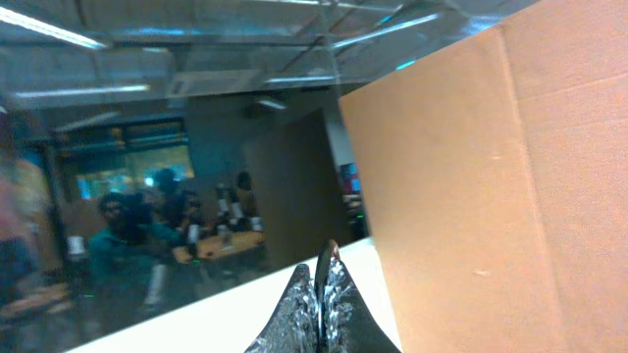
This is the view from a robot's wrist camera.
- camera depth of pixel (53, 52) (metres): 2.61
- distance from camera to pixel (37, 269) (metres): 1.65
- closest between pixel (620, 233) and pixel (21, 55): pixel (620, 233)
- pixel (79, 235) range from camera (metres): 1.69
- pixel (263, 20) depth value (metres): 3.03
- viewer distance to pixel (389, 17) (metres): 3.25
